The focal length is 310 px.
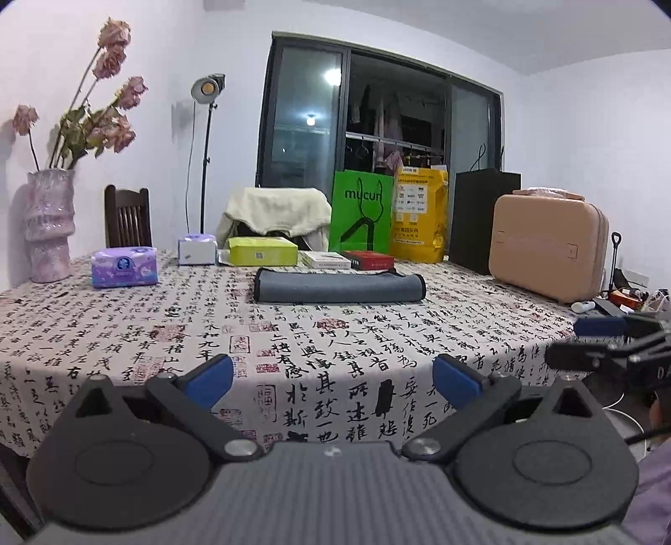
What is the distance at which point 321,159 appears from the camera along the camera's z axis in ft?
7.908

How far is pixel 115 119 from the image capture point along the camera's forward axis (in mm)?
500

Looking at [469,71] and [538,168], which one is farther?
[538,168]

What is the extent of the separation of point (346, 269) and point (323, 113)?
6.594ft

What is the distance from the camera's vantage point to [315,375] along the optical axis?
285mm

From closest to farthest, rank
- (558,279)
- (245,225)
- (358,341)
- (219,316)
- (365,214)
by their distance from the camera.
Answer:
(358,341) < (219,316) < (558,279) < (365,214) < (245,225)

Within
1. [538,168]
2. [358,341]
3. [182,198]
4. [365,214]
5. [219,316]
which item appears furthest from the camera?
[538,168]

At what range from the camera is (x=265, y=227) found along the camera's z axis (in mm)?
1688

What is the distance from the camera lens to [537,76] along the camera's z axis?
2410 millimetres

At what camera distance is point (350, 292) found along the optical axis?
51.1 centimetres

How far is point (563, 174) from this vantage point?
2397 millimetres

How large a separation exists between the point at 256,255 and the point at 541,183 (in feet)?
10.525

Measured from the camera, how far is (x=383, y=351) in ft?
1.130

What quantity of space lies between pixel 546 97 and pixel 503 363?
358.0 centimetres

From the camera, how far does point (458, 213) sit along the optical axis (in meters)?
1.026

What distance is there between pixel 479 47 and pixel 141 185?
10.819ft

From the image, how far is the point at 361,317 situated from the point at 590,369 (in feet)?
1.102

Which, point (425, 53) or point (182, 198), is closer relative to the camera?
point (182, 198)

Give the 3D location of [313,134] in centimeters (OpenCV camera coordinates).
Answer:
(-16.9, -118.0, 233.5)

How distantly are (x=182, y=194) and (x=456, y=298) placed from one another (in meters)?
1.893

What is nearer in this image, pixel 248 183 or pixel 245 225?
pixel 245 225

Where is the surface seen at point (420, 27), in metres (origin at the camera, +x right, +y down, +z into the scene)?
(0.822, -2.405, 2.166)

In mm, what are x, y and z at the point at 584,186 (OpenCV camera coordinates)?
(2393, -901, 2184)
